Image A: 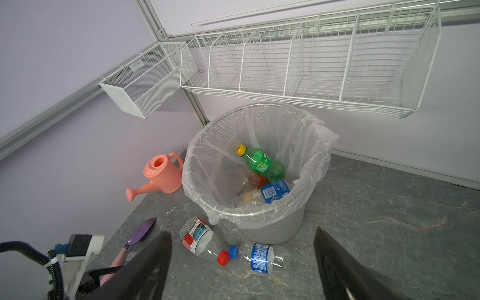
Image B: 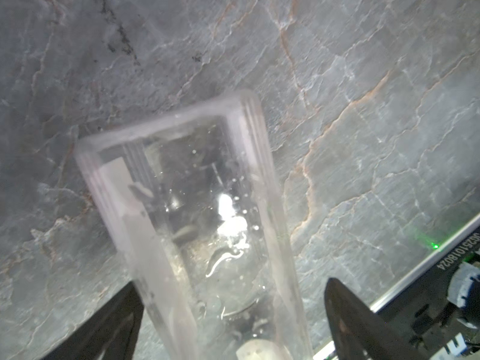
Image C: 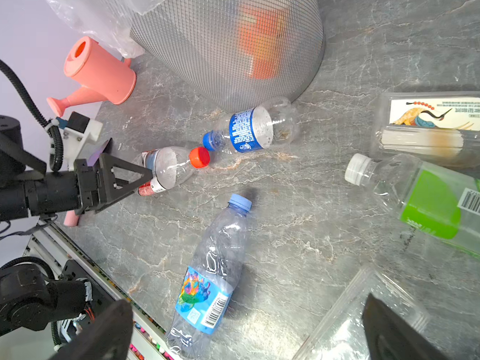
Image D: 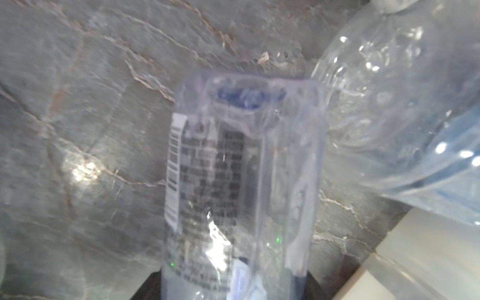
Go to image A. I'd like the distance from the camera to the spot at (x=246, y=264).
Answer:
The depth of the spot at (x=246, y=264) is 454 millimeters.
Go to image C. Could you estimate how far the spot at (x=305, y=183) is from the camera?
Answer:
The spot at (x=305, y=183) sits 330 millimeters from the camera.
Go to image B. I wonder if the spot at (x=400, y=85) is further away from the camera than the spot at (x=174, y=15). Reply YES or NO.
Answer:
YES
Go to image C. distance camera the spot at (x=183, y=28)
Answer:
The spot at (x=183, y=28) has a depth from the camera of 234 millimeters.
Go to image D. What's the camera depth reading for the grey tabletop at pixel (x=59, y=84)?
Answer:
Seen from the camera, the grey tabletop at pixel (x=59, y=84) lies at a depth of 82 millimeters.
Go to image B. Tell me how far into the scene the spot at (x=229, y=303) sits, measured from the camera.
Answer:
The distance between the lens and the spot at (x=229, y=303) is 144 millimeters.
